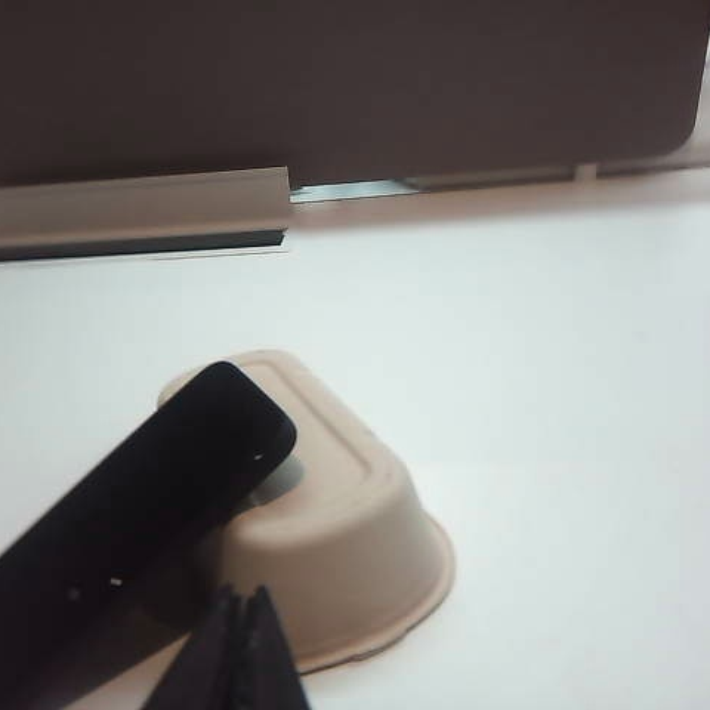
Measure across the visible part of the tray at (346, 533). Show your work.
Actual size: about 8.8 cm
Opposite edges: (225, 581), (380, 440)
Apparent size = sqrt((380 - 225)^2 + (581 - 440)^2) = 210 px
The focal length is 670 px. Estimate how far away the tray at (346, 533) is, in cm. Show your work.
Depth = focal length * actual size / apparent size = 670 * 8.8 / 210 = 28.1 cm
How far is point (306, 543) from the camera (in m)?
0.253
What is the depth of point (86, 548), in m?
0.278
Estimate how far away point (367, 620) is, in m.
0.264
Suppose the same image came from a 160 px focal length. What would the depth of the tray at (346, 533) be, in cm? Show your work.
Depth = focal length * actual size / apparent size = 160 * 8.8 / 210 = 6.7 cm
